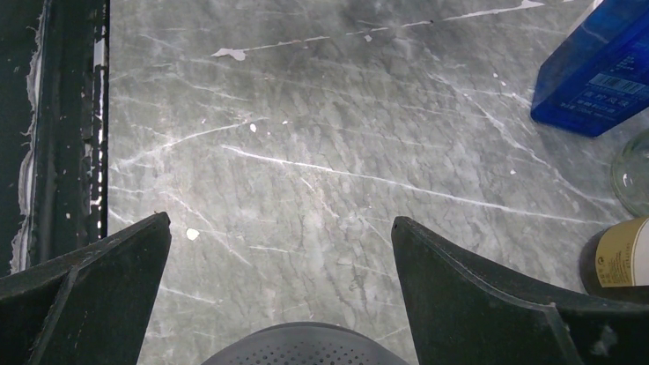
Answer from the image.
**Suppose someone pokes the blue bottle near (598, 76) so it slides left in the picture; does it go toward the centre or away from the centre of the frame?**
toward the centre

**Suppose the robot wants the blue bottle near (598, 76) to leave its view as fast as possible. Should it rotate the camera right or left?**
left

